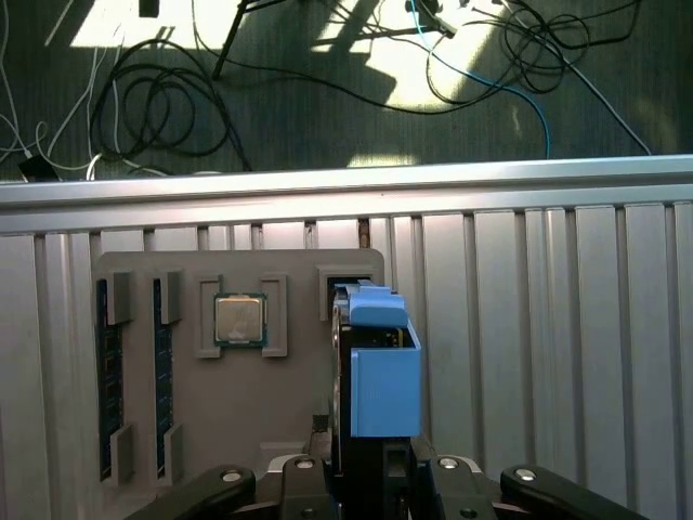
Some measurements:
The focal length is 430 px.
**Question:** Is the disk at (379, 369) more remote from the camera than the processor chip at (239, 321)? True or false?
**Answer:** False.

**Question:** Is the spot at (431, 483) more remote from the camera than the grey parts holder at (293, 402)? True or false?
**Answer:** False.

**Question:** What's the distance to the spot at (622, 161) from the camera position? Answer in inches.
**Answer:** Approx. 13 in.

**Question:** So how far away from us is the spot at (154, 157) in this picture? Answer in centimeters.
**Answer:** Approx. 114 cm.

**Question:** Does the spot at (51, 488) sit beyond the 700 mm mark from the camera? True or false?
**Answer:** False.

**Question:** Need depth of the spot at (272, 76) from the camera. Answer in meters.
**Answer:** Approx. 1.15 m.

